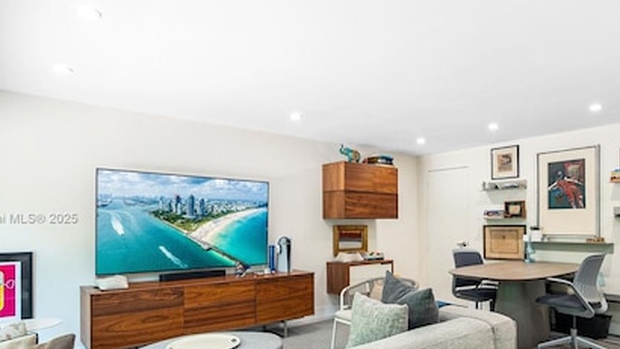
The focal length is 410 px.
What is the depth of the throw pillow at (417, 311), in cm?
215.6
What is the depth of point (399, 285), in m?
2.535
